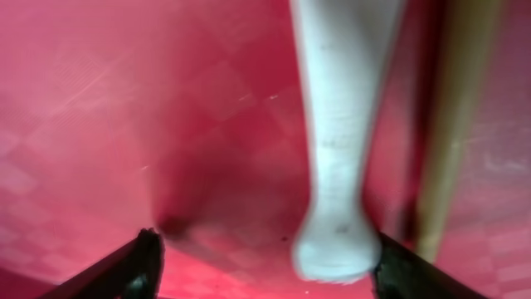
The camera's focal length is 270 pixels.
Operator: How far from the tips of my gripper is the white plastic fork seen at (339, 158)? Tell me briefly.
Robot: Around 4.6cm to the white plastic fork seen at (339, 158).
Operator: State whether the thin wooden chopsticks seen at (452, 124) appears left or right of the gripper. Tell me briefly.
Robot: Looks like right.
